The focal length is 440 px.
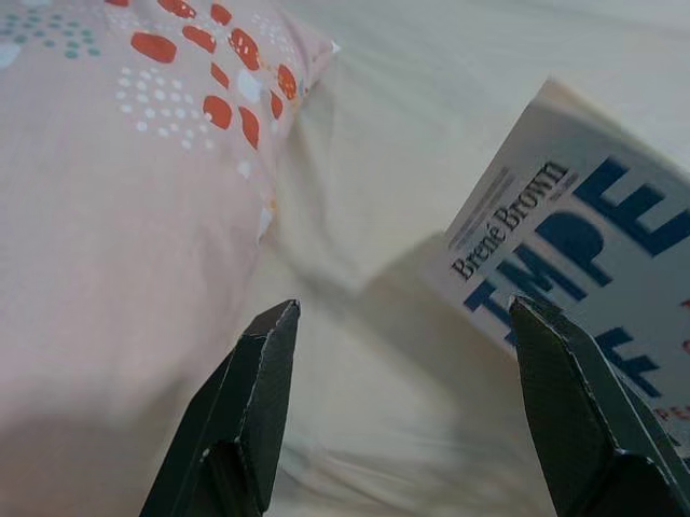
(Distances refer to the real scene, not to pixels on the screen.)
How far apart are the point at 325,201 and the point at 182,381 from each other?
0.25 meters

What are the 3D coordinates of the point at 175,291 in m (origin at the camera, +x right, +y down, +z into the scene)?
(-0.089, 0.017, 0.221)

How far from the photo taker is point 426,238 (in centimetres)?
41.1

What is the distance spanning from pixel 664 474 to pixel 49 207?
0.773 ft

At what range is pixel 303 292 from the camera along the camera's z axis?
34.6 cm

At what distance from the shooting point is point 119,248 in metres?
0.21

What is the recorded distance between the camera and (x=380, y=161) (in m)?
0.48

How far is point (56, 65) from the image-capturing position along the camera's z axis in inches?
9.51

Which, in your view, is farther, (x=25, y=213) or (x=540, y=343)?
(x=25, y=213)

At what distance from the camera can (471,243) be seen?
0.23 meters

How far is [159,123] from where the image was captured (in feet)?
0.83

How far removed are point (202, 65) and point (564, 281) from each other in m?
0.27

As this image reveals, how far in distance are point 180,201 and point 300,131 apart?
0.28 m

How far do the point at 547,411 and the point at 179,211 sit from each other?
0.685 ft

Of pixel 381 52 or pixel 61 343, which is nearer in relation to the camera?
pixel 61 343

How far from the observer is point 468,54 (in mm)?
666

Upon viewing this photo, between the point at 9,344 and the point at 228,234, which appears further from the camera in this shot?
the point at 228,234

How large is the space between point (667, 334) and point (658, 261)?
3.7cm

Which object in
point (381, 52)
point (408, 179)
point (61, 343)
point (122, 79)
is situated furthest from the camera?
point (381, 52)

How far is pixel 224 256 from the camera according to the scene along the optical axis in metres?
0.25

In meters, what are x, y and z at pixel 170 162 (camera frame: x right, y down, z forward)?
(-0.102, -0.054, 0.247)

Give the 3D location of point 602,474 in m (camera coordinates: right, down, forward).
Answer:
(0.039, 0.034, 0.068)

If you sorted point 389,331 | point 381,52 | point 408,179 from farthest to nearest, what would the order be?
point 381,52 → point 408,179 → point 389,331
